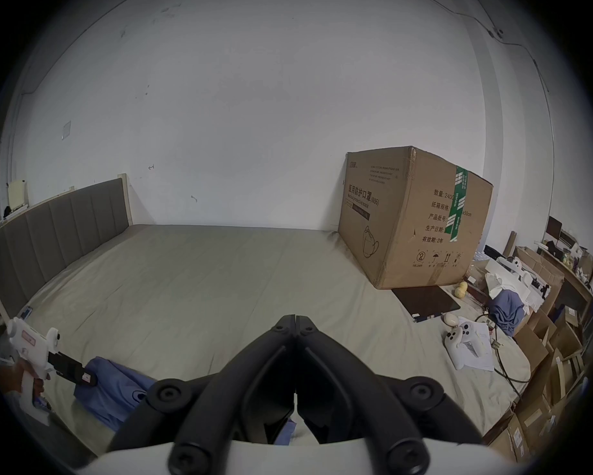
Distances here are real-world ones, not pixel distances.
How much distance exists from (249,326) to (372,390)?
1.415 feet

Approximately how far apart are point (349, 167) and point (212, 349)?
1.040 m

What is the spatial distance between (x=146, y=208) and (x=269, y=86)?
1.141 meters

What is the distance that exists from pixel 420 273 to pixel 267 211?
2.878 ft

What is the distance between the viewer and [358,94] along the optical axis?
841mm

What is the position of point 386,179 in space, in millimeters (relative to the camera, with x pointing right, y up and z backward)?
(321, 208, -582)

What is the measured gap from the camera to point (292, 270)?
68.1 cm

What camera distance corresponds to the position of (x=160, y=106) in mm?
755

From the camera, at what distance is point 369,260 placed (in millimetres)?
700

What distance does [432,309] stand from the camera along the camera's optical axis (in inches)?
19.25

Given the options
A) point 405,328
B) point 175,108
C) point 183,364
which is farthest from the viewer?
point 175,108

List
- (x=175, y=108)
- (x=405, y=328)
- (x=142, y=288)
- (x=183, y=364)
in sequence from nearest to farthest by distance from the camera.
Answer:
(x=183, y=364) → (x=405, y=328) → (x=142, y=288) → (x=175, y=108)

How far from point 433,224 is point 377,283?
0.293 m

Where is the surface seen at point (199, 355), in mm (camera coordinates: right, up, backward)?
(-212, -257, -308)

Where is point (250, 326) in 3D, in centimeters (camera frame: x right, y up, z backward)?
(-11.4, -22.3, -41.4)

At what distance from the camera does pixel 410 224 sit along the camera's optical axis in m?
0.516

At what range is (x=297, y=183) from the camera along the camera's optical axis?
3.433 feet

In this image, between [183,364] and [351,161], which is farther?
[351,161]

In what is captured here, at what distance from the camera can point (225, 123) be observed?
873 millimetres

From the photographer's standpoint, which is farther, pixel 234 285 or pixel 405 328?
pixel 234 285

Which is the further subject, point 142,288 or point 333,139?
point 333,139

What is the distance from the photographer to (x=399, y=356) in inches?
13.37

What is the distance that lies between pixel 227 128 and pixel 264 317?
39.06 inches
